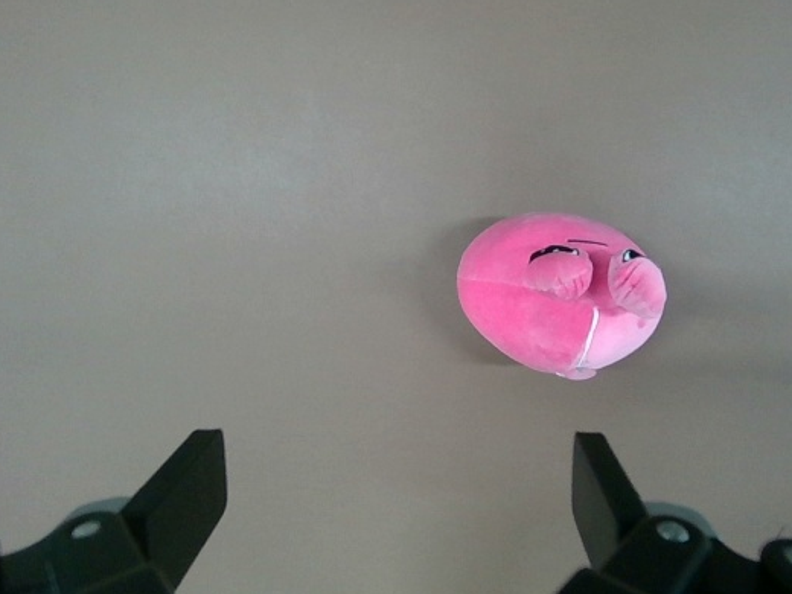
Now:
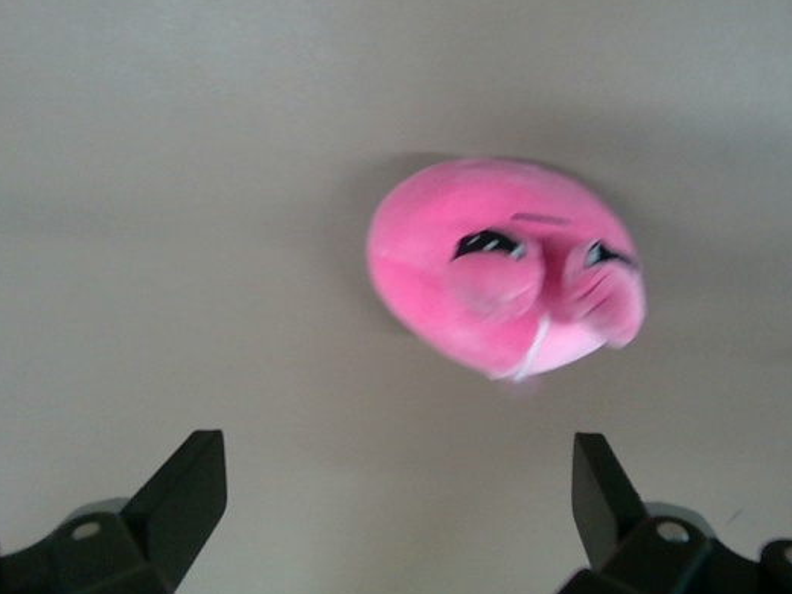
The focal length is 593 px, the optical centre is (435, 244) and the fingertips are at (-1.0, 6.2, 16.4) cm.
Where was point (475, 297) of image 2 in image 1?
[549, 281]
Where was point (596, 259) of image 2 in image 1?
[629, 258]
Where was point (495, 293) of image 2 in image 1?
[562, 276]
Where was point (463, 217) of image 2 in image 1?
[532, 243]
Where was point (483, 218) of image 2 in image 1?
[547, 242]
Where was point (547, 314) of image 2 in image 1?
[597, 308]
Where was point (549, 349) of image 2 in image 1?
[600, 338]
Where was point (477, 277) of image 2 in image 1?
[550, 266]
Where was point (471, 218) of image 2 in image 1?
[538, 243]
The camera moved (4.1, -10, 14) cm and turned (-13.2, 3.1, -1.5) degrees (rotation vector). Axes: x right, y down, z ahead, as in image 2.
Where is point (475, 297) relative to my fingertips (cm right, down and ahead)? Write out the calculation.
Match in image 1: (549, 281)
Lens distortion: small
Without the rotation = (549, 281) rotated by (13.2, -3.1, 1.5) degrees = (518, 146)
Disparity in y = 146 - 297 = -151 px
Pixels from centre = 146 - 244 = -98 px
Depth = (focal length * move down - pixels from centre * move ahead) / disparity = (593 * (-10) - (-98) * 14) / (-151) = (-5930 - (-1372)) / (-151) = -4558 / (-151) = 30.2 cm
Right of the camera = (x - centre x) * depth / focal length = (475 - 435) * 30.2 / 593 = 2.0 cm
Down from the camera = (y - centre y) * depth / focal length = (297 - 244) * 30.2 / 593 = 2.7 cm
Offset = (right, down, depth) - fingertips = (2.0, 2.7, 30.2) - (-1.0, 6.2, 16.4) = (3.0, -3.5, 13.8) cm
Between the fingers? no
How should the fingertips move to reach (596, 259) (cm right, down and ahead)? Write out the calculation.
Match in image 1: (629, 258)
Lens distortion: small
Without the rotation = (629, 258) rotated by (13.2, -3.1, 1.5) degrees = (599, 125)
Disparity in y = 125 - 259 = -134 px
Pixels from centre = 125 - 244 = -119 px
Depth = (focal length * move down - pixels from centre * move ahead) / disparity = (593 * (-10) - (-119) * 14) / (-134) = (-5930 - (-1666)) / (-134) = -4264 / (-134) = 31.8 cm
Right of the camera = (x - centre x) * depth / focal length = (596 - 435) * 31.8 / 593 = 8.6 cm
Down from the camera = (y - centre y) * depth / focal length = (259 - 244) * 31.8 / 593 = 0.8 cm
Offset = (right, down, depth) - fingertips = (8.6, 0.8, 31.8) - (-1.0, 6.2, 16.4) = (9.6, -5.4, 15.4) cm
Between the fingers? no
